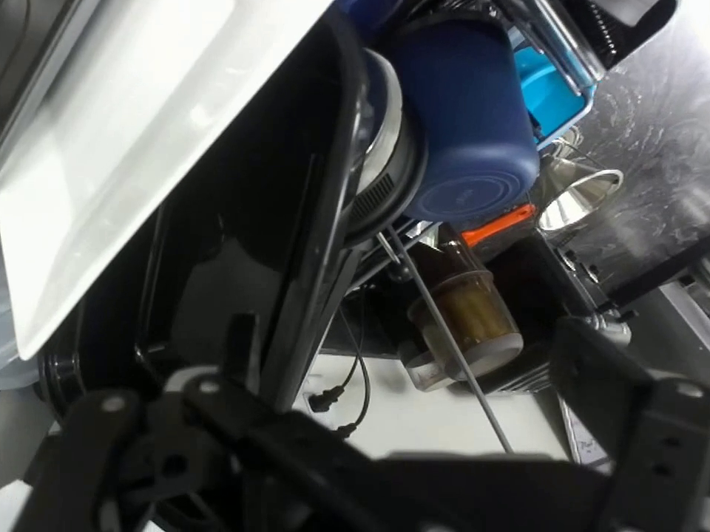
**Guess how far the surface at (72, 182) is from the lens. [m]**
0.205 m

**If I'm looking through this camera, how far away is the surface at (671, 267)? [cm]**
142.1 cm

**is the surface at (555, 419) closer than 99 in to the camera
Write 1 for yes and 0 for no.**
1

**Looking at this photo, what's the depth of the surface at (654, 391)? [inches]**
4.9 in

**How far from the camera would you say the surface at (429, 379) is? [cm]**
82.2 cm

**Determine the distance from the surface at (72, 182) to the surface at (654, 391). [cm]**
20.3 cm

